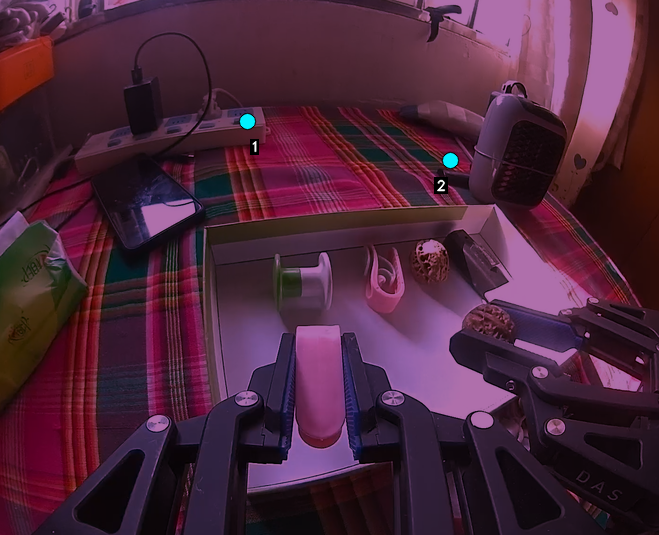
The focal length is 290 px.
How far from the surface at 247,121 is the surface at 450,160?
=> roughly 0.277 m
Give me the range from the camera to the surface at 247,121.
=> The depth is 0.304 m.
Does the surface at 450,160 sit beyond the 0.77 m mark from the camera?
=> No.
